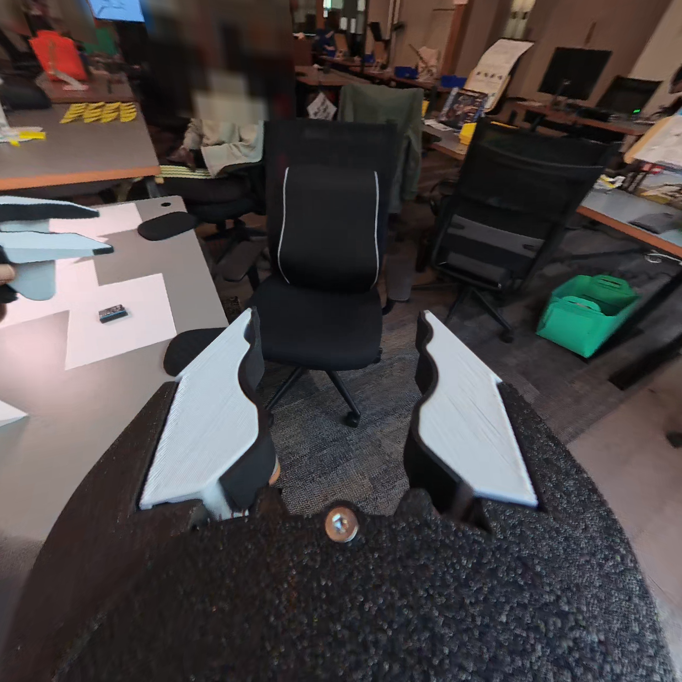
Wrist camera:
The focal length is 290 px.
1. Tell me the distance from the viewpoint to pixel (171, 481). Use millimeters.
62 mm
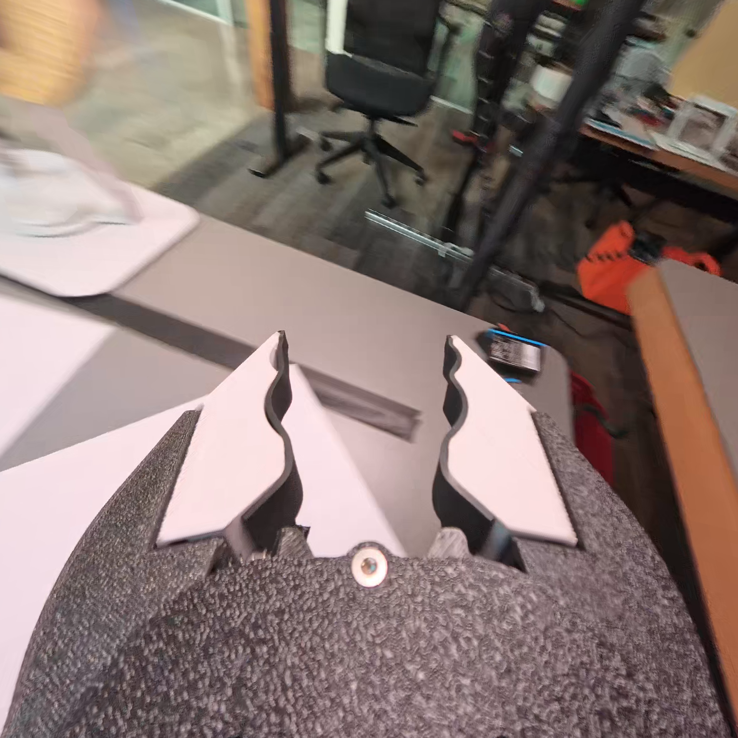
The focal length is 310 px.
2. Tell me the distance from the viewpoint to the wooden tabletop at pixel (687, 399). Use millimeters.
202 mm
